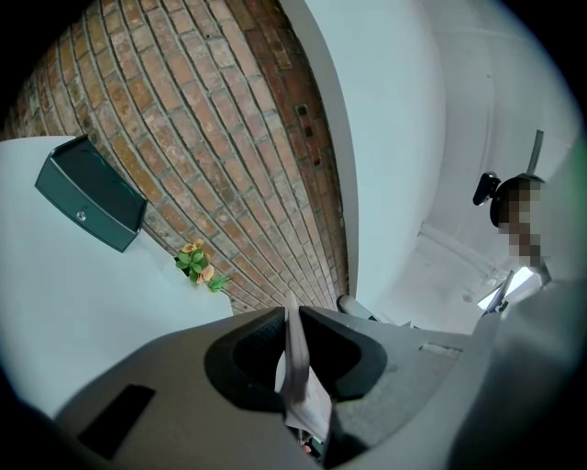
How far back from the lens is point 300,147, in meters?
0.447 meters
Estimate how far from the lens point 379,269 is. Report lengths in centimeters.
120.0 centimeters
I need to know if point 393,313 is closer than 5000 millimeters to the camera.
yes
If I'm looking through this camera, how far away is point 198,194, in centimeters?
36.0 centimeters
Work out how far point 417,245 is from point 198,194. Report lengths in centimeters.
311.3 centimeters
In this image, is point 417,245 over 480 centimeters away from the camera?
no
